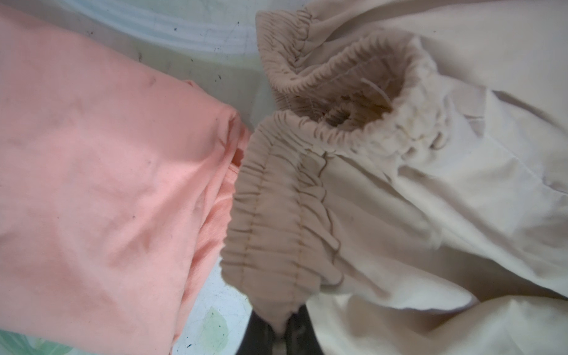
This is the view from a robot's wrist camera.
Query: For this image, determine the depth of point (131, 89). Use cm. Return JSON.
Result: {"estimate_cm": 12.5}
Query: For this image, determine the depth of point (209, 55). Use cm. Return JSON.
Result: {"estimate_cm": 15.4}
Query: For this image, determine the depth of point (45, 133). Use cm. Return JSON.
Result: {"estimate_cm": 13.0}
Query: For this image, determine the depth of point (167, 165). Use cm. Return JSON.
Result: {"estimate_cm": 13.5}
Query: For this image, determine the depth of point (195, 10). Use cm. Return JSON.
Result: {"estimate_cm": 14.7}
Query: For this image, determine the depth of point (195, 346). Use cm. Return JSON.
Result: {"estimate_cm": 20.3}
